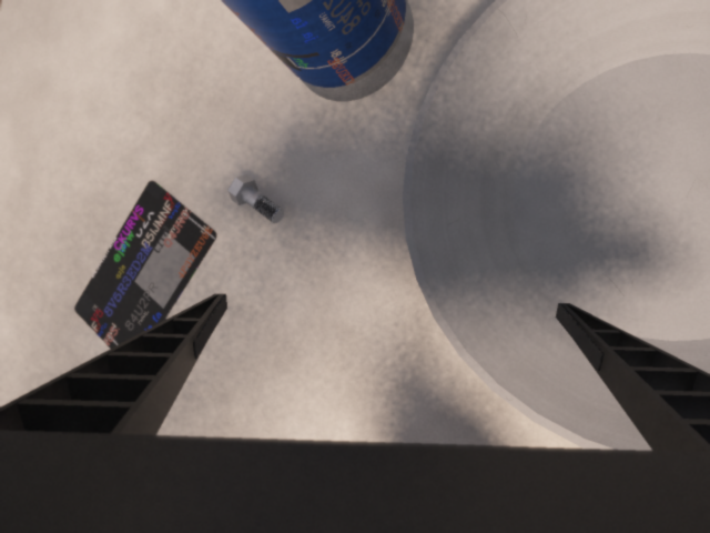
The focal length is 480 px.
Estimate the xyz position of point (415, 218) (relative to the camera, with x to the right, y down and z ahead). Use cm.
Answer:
(2.3, -1.8, 17.8)

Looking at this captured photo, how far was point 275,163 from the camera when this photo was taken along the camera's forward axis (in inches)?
8.97

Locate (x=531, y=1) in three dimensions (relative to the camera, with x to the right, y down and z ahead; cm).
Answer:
(6.4, -9.6, 17.2)

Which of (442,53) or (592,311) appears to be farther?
(442,53)

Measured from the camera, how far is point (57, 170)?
27.7 cm

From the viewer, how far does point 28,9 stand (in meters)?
0.297

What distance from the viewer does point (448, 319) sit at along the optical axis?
17.1cm

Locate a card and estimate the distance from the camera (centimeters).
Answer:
(144, 267), 24.9 centimeters

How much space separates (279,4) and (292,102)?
0.262 ft

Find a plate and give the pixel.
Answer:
[566,198]

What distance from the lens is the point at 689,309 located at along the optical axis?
163 mm

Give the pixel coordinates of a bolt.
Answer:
(251, 195)

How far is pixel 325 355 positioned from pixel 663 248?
0.451 ft

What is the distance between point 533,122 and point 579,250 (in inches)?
2.06

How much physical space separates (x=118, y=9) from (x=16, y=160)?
0.110 metres

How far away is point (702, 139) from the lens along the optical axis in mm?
166

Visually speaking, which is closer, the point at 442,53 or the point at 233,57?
the point at 442,53

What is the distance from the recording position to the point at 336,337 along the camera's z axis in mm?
210

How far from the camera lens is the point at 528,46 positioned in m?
0.177

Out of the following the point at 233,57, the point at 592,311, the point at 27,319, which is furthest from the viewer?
the point at 27,319
